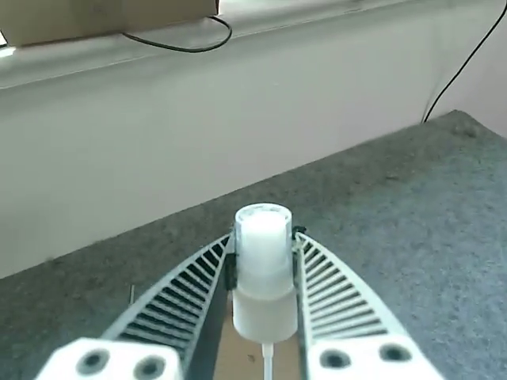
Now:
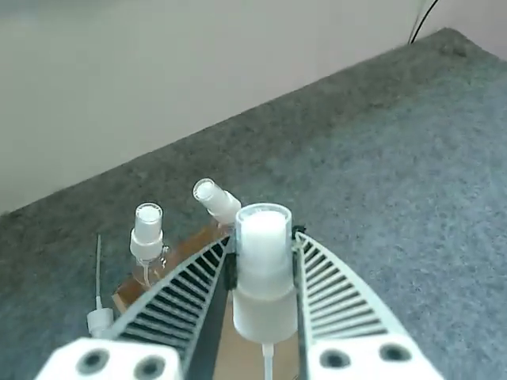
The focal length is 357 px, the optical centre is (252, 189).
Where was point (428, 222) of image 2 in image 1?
[442, 293]
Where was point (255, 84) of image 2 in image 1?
[281, 154]
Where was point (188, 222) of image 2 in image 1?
hidden
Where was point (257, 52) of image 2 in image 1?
[284, 128]
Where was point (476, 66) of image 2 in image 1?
[486, 146]
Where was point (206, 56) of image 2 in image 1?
[240, 130]
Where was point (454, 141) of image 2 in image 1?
[466, 216]
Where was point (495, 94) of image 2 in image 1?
[504, 173]
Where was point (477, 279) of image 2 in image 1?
[490, 352]
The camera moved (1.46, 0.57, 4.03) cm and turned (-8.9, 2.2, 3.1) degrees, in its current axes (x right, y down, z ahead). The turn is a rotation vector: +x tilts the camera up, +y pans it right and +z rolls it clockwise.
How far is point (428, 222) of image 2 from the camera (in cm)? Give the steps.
Match in image 1: (442, 293)
Lens distortion: small
Corrected for the turn = (442, 293) rotated by (8.9, -2.2, -3.1) degrees = (423, 224)
Shift in x = 423 - 428 = -5 px, too small to triangulate
Depth ≈ 39.0 cm
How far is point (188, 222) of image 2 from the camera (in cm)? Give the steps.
Match in image 1: hidden, so can't triangulate
Depth ≈ 40.7 cm
